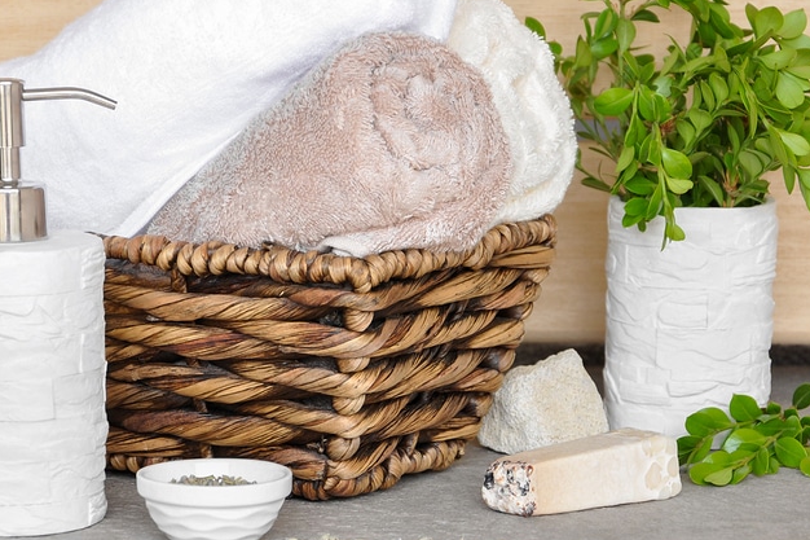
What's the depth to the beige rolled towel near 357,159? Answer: About 82.2 cm.
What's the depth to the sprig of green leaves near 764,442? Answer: About 90.9 cm.
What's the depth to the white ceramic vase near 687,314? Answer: About 94.4 cm.
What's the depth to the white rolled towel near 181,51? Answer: About 86.1 cm.
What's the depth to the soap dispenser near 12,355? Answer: About 79.6 cm.
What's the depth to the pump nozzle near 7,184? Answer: About 80.7 cm.
